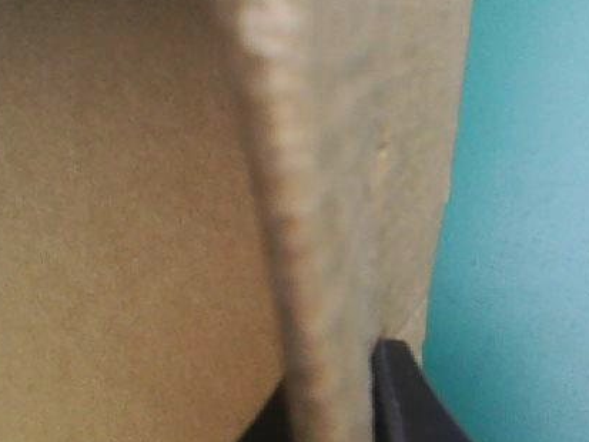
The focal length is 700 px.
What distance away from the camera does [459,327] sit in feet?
1.12

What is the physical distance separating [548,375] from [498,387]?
0.02m

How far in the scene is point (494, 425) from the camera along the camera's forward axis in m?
0.32

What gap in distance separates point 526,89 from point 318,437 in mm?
321

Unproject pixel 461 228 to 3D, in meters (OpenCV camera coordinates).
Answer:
(0.086, 0.004, 0.357)

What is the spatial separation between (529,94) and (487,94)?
22mm

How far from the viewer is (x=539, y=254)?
0.34 m

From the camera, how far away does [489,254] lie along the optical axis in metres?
0.35

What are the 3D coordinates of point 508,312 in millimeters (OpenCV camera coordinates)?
(103, 45, 336)

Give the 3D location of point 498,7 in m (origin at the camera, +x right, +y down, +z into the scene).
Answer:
(0.116, -0.121, 0.392)

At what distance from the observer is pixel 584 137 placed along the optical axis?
35.1cm

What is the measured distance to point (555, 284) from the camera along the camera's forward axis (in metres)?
0.33

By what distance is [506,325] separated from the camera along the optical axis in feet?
1.10

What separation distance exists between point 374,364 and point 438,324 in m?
0.24

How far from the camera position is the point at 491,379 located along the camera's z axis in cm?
32.8

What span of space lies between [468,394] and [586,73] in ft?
0.58

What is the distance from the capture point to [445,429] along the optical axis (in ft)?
0.29

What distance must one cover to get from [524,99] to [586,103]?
3.2 cm
